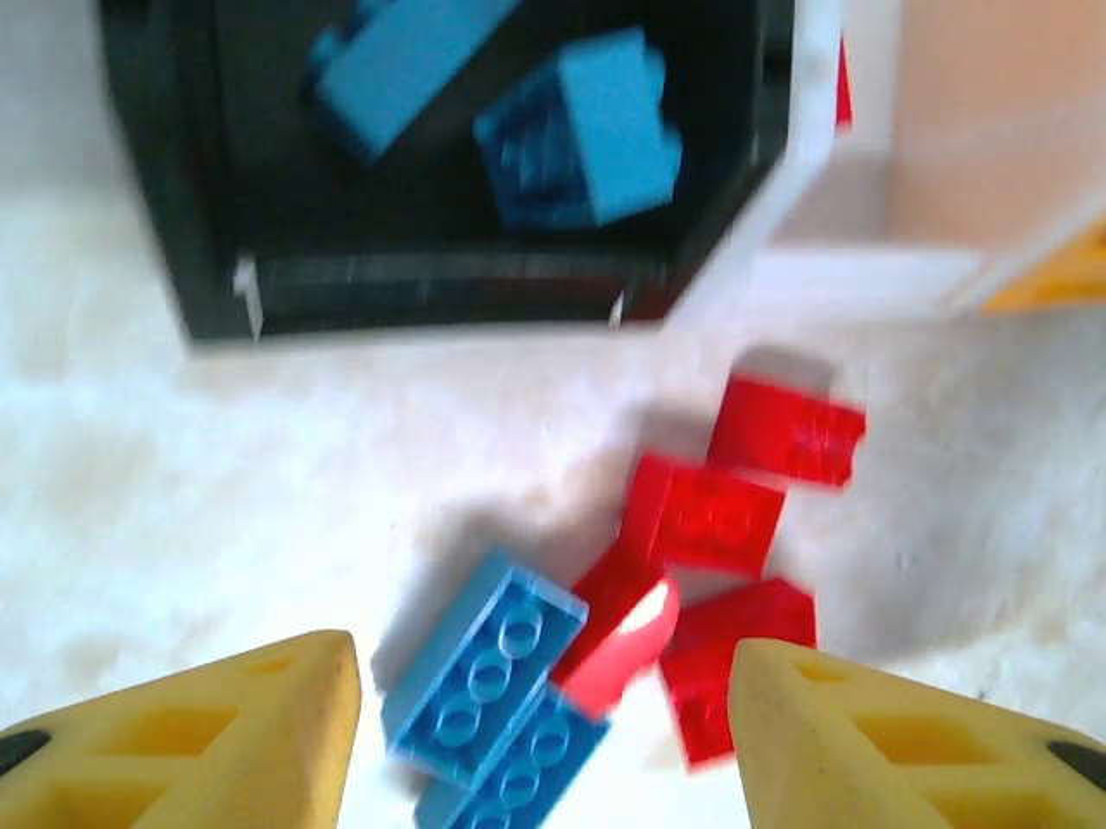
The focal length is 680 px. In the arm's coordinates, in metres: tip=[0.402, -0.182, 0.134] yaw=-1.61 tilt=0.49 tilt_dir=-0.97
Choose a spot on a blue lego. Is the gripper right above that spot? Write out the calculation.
Blue lego: pixel (581, 154)
Where the gripper would land: (389, 471)
Gap right in the picture ≈ 0.029 m
Gap up in the picture ≈ 0.079 m
Picture right, in the arm's axes = (cos(yaw), sin(yaw)) = (cos(-1.61), sin(-1.61)) = (-0.039, -0.999)
Picture up, in the arm's axes = (-sin(yaw), cos(yaw)) = (0.999, -0.039)
Move = gap right × picture right + gap up × picture up = 0.029 × (-0.039, -0.999) + 0.079 × (0.999, -0.039) = (0.078, -0.032) m
Goal = tip + move = (0.402, -0.182) + (0.078, -0.032) = (0.480, -0.214) m
Distance to move = √(0.078² + (-0.032)²) = 0.084 m
Lined up (within 0.02 m)? 0.084 ≥ 0.02, so no
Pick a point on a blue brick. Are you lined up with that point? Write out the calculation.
Blue brick: pixel (458, 703)
Where the gripper would land: (389, 471)
Gap right in the picture ≈ 0.015 m
Gap up in the picture ≈ -0.067 m
Picture right, in the arm's axes = (cos(yaw), sin(yaw)) = (cos(-1.61), sin(-1.61)) = (-0.039, -0.999)
Picture up, in the arm's axes = (-sin(yaw), cos(yaw)) = (0.999, -0.039)
Move = gap right × picture right + gap up × picture up = 0.015 × (-0.039, -0.999) + (-0.067) × (0.999, -0.039) = (-0.068, -0.012) m
Goal = tip + move = (0.402, -0.182) + (-0.068, -0.012) = (0.334, -0.194) m
Distance to move = √((-0.068)² + (-0.012)²) = 0.069 m
Lined up (within 0.02 m)? 0.069 ≥ 0.02, so no
